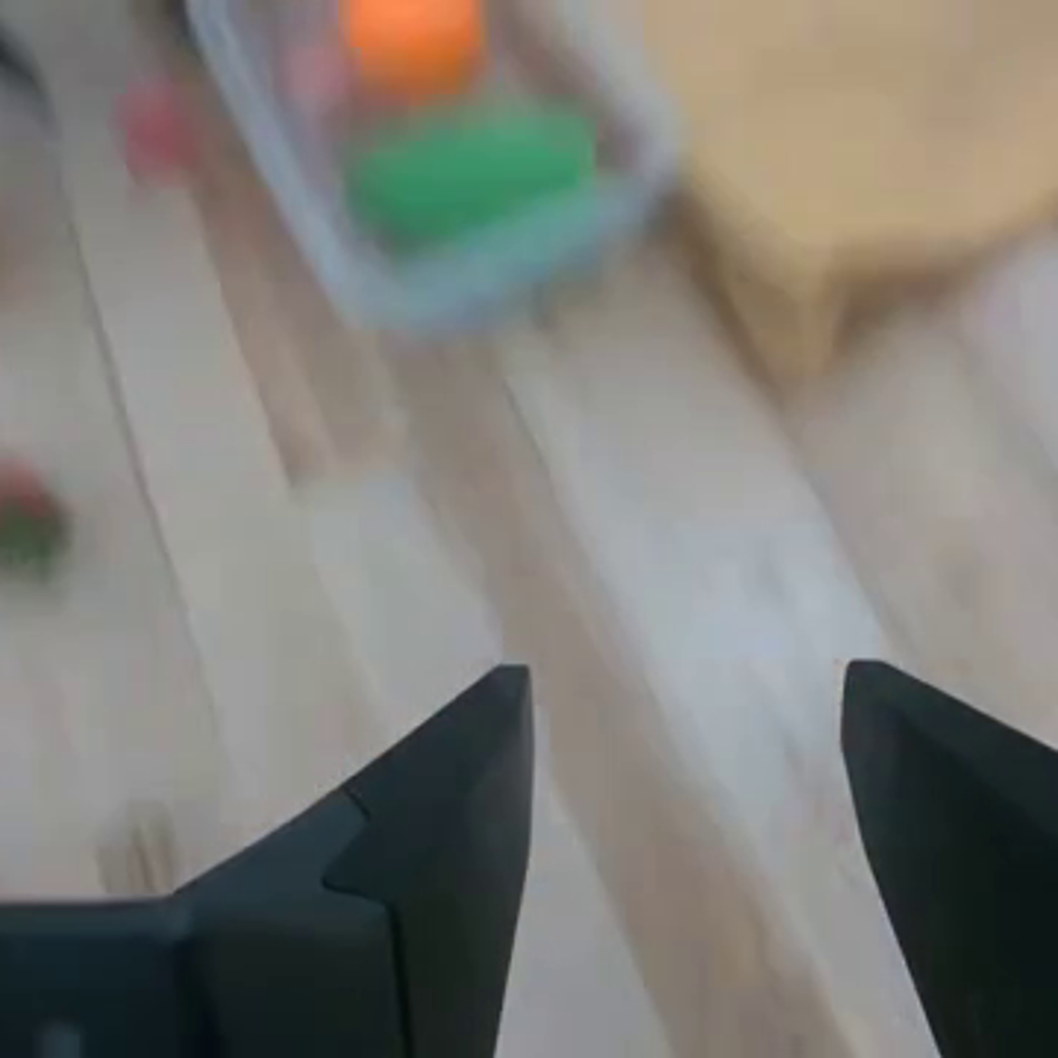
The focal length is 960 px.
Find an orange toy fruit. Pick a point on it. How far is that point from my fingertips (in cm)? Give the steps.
Where the fingertips would meet: pixel (693, 698), depth: about 10.9 cm
Orange toy fruit: pixel (430, 63), depth: about 34.5 cm
Ahead = object depth - fingertip depth = 34.5 - 10.9 = 23.6 cm
Right of the fingertips: about -7.2 cm
Down from the fingertips: about -19.0 cm
Distance = sqrt(ahead^2 + right^2 + down^2) = sqrt(23.6^2 + (-7.2)^2 + (-19.0)^2) = 31.1 cm
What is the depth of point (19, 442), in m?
0.32
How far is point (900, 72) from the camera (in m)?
0.34
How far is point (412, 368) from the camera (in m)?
0.33
